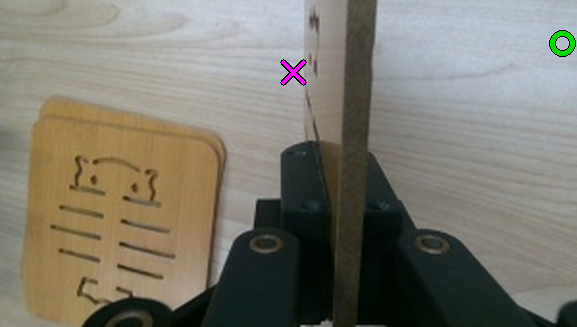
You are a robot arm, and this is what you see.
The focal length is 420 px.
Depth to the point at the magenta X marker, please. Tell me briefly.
Looks like 23.5 cm.
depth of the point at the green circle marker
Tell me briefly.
Approximately 19.7 cm.
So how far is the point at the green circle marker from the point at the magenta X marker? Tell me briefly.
Roughly 13.4 cm in a straight line.
